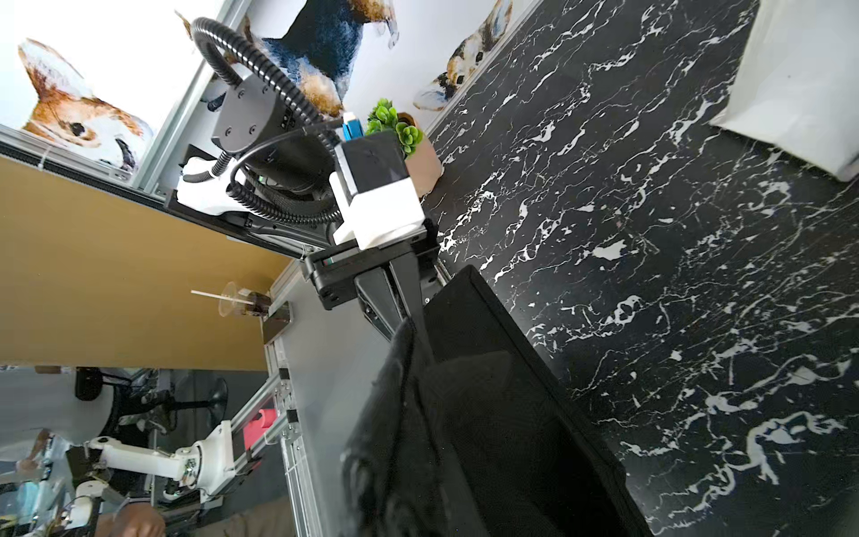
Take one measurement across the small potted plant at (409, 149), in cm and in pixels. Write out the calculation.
Actual span ~ 18.3 cm
Edge pixels: (374, 108), (436, 181)
Apparent span = sqrt((436 - 374)**2 + (181 - 108)**2) = 96 px
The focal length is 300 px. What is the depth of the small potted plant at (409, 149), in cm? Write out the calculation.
Distance from the camera = focal length * actual span / apparent span = 300 * 18.3 / 96 = 57.2 cm
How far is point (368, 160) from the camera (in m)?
0.14
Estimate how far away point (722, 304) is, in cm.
35.8
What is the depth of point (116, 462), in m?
0.73
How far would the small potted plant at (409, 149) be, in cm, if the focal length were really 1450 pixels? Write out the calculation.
Distance from the camera = focal length * actual span / apparent span = 1450 * 18.3 / 96 = 276.4 cm
